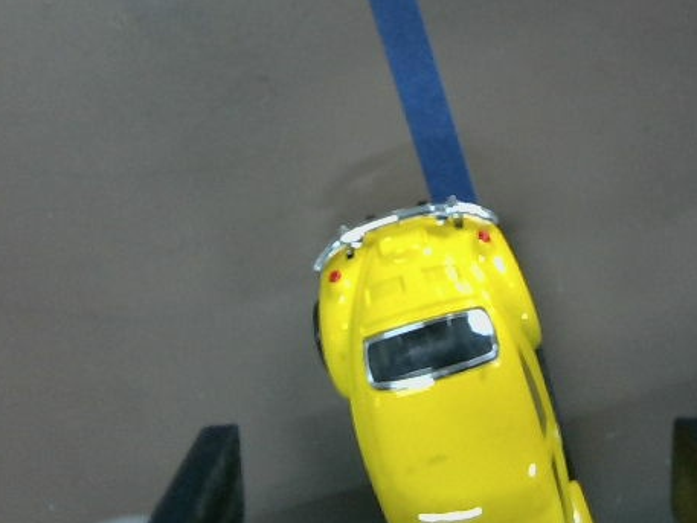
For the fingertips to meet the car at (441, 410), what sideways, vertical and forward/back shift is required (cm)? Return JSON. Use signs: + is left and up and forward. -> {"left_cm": 0.4, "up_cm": 1.6, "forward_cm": -2.3}
